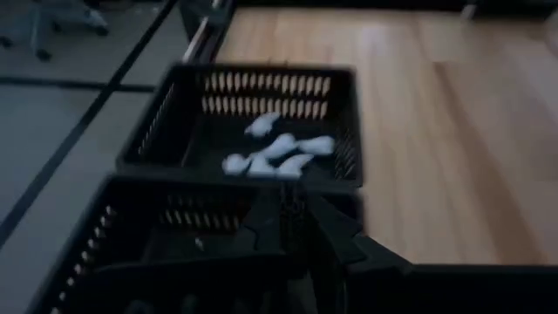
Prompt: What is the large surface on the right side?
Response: A wooden tabletop

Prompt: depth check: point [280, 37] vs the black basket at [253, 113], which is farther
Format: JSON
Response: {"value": "point [280, 37]"}

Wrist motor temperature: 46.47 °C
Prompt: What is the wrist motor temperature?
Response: The wrist motor temperature is 46.47 °C.

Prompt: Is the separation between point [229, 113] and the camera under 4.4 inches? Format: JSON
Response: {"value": false}

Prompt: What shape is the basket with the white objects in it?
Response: Roughly rectangular, with an open top

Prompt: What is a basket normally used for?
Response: A basket is normally used for holding or carrying things.

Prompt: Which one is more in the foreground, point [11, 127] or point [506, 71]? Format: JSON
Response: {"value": "point [506, 71]"}

